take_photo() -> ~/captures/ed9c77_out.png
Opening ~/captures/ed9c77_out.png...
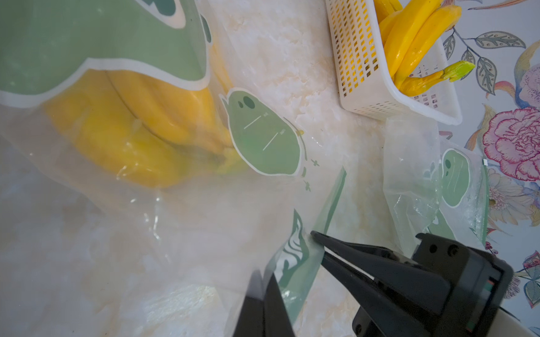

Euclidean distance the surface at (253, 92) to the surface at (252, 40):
83mm.
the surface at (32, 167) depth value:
154mm.
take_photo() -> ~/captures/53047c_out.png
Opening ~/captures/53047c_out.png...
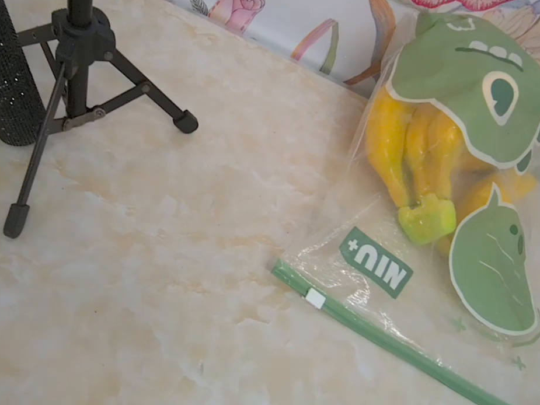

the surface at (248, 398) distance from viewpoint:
250mm.
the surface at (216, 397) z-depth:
241mm.
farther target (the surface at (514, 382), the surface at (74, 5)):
The surface at (514, 382).
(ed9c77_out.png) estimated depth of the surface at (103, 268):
166mm.
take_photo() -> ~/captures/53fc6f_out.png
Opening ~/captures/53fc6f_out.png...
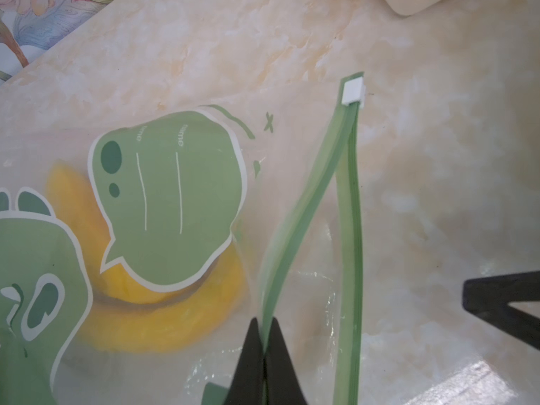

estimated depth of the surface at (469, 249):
165mm.
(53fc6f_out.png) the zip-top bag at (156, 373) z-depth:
185mm.
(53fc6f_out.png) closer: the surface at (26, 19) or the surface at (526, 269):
The surface at (526, 269).
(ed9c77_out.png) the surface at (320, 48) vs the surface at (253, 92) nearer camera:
The surface at (253, 92).
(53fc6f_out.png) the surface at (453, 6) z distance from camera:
205mm.
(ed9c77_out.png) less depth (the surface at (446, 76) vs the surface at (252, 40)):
The surface at (252, 40).
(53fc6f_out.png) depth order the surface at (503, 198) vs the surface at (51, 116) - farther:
The surface at (51, 116).
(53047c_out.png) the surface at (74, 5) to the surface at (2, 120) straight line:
89mm.
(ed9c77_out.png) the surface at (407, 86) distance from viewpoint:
410mm.
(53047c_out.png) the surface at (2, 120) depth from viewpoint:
237mm.
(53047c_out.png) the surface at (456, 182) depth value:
371mm.
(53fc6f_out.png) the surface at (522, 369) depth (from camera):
147mm.
